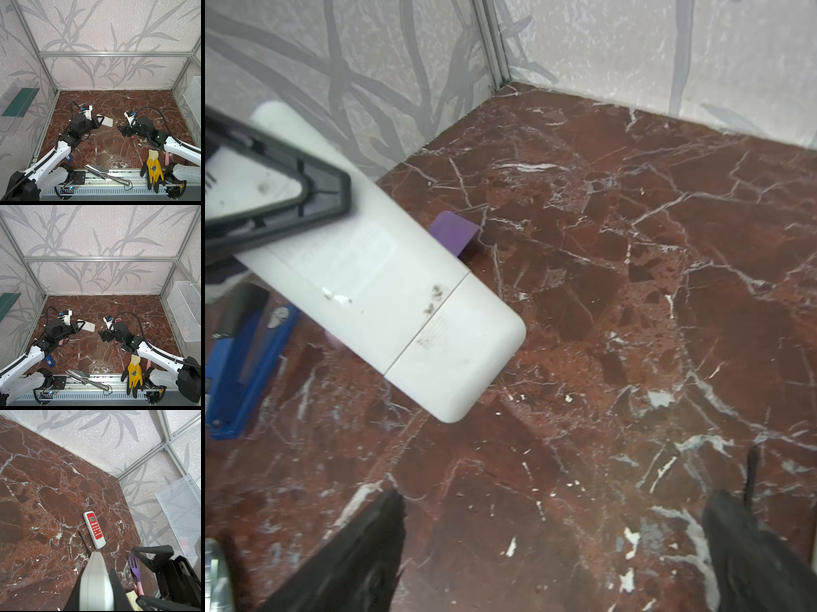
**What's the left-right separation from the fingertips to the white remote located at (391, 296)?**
0.061 meters left.

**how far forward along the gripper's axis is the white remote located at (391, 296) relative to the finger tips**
0.063 meters.

